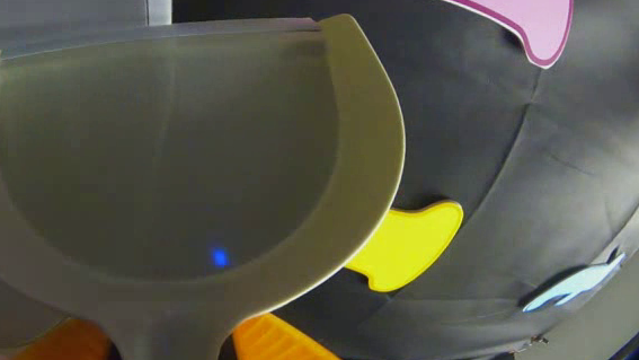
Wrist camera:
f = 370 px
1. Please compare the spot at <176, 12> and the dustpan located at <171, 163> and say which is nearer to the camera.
The dustpan located at <171, 163>
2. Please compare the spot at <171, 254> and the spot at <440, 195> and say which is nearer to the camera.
The spot at <171, 254>
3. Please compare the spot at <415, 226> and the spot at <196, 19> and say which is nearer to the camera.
The spot at <196, 19>
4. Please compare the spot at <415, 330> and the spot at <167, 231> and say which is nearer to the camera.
The spot at <167, 231>
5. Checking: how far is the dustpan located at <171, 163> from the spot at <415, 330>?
Around 0.557 metres
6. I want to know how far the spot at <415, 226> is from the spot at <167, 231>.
Around 0.330 metres
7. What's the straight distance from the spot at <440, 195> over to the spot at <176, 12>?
Around 0.350 metres
